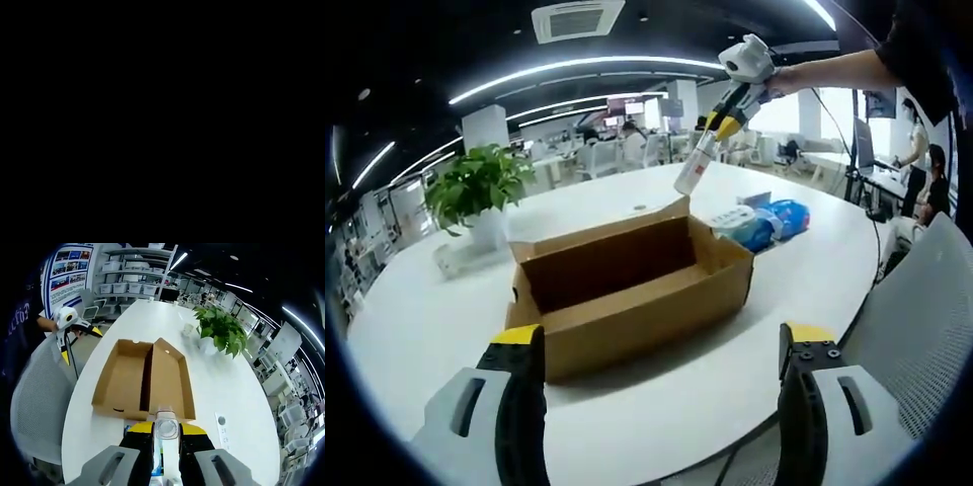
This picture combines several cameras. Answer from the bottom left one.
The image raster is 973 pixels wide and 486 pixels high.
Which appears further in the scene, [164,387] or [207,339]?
[207,339]

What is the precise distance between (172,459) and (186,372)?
33.4 centimetres

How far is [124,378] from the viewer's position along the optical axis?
38.6 cm

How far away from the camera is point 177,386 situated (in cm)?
39.7

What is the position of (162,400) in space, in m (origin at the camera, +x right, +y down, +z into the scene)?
(-0.014, 0.079, 0.298)

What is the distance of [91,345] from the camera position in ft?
4.810

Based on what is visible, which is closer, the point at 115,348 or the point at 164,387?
the point at 164,387

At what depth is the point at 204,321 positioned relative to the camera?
548 millimetres

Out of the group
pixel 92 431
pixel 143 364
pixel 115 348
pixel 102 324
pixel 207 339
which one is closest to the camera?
pixel 92 431

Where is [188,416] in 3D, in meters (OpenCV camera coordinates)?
(0.068, 0.146, 0.332)

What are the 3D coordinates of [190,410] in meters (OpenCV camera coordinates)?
(0.077, 0.123, 0.340)

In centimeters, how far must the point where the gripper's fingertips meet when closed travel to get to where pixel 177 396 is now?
23.9

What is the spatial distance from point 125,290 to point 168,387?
2419 mm

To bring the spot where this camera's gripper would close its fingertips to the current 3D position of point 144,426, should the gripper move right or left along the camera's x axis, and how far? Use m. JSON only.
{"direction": "left", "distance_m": 0.033}

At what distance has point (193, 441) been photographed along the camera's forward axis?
0.225 feet

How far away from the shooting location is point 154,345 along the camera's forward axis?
1.381 ft

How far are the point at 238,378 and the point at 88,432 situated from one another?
2.651ft

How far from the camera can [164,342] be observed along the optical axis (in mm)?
433

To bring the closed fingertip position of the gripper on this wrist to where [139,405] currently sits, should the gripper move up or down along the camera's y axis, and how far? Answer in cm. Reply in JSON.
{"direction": "down", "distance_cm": 5.3}

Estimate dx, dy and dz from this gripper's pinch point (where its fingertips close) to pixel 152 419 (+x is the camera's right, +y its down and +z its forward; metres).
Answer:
(-0.059, 0.093, 0.188)

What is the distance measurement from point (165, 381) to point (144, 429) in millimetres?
271

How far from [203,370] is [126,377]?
378 millimetres

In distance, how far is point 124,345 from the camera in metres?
0.419

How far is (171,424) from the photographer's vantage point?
4.39 inches

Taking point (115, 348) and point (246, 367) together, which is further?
point (246, 367)

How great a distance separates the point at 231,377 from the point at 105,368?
2.135ft

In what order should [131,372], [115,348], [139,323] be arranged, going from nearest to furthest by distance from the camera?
[115,348] < [131,372] < [139,323]
